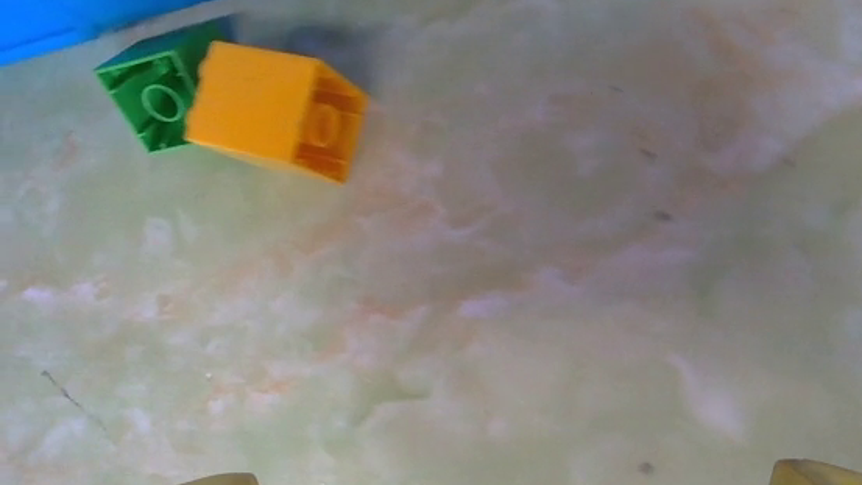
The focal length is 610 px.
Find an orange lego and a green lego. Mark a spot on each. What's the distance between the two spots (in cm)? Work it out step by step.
Orange lego: at (272, 108), depth: about 17.6 cm
Green lego: at (150, 78), depth: about 20.3 cm
Difference across the image: about 5.5 cm
Depth difference = 20.3 - 17.6 = 2.7 cm
Total distance = sqrt(difference across the image^2 + depth difference^2) = sqrt(5.5^2 + 2.7^2) = 6.1 cm
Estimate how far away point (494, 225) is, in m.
0.189
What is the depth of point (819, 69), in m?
0.170
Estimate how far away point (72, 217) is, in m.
0.230
